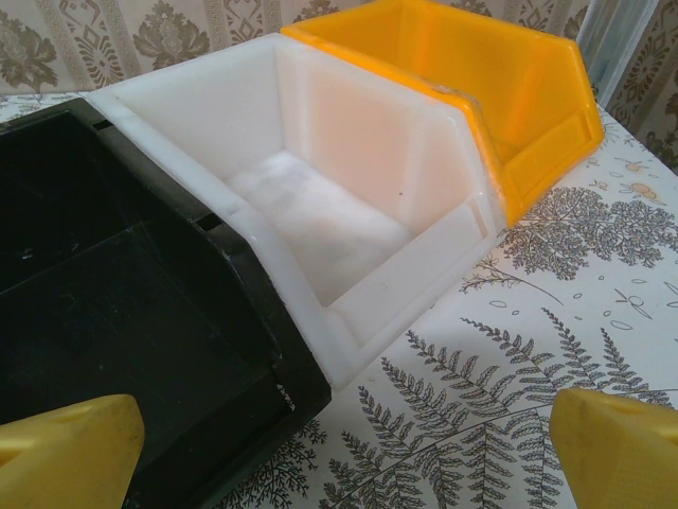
How far does the camera sit from pixel [59, 480], in mm? Answer in a sentence. Answer: The distance from the camera to pixel [59, 480] is 68mm.
Which of pixel [132, 327] and pixel [164, 200] is the camera farther from? Answer in a sentence. Answer: Of pixel [132, 327] and pixel [164, 200], the one sitting further away is pixel [132, 327].
quick check: pixel [167, 25] or pixel [56, 197] closer to cam? Answer in a sentence. Answer: In this photo, of pixel [167, 25] and pixel [56, 197], the one closer to the camera is pixel [56, 197].
